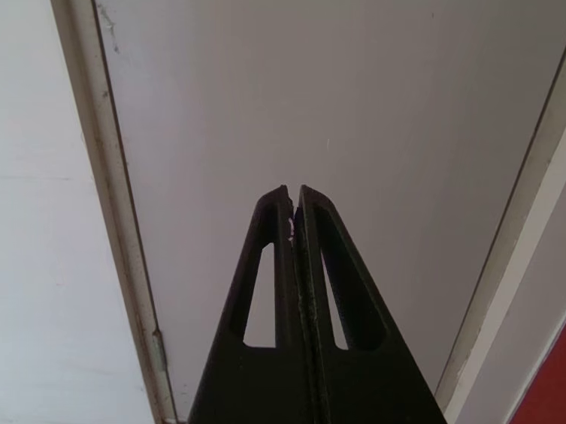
Operator: How far into the scene is the spot at (425, 236), counting from the camera?
Robot: about 69.0 centimeters
Operator: Measured from the camera, is the spot at (476, 201) farther than the spot at (143, 320)?
Robot: no
Operator: The spot at (552, 216) is how far from the camera?
Robot: about 62.2 centimeters
Operator: Would the spot at (194, 53) be farther from the viewpoint than the spot at (141, 399)?
Robot: no
Operator: Based on this photo, what's the distance between the spot at (143, 320) and the spot at (476, 201)?
Robot: about 54.8 centimeters
Operator: How far off is the spot at (120, 32) from whoever took this picture?
Robot: about 52.8 centimeters
